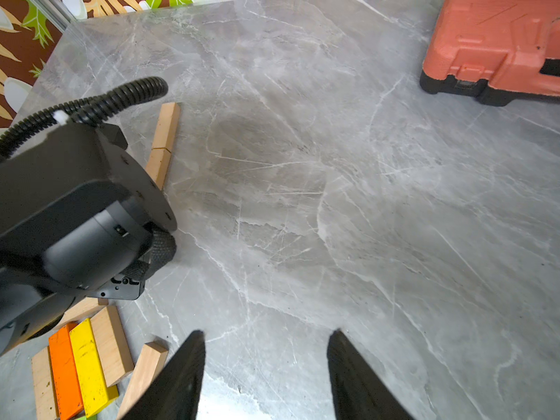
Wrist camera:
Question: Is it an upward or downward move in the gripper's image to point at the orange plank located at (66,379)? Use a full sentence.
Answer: Per the wrist feed, pointing the jaws at the orange plank located at (66,379) needs a move down.

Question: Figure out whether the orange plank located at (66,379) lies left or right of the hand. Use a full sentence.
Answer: In this image, the orange plank located at (66,379) sits on the gripper's left.

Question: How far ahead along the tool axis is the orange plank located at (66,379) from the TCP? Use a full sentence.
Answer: The forward offset of the orange plank located at (66,379) from the gripper's fingertips along the approach axis is 92 mm.

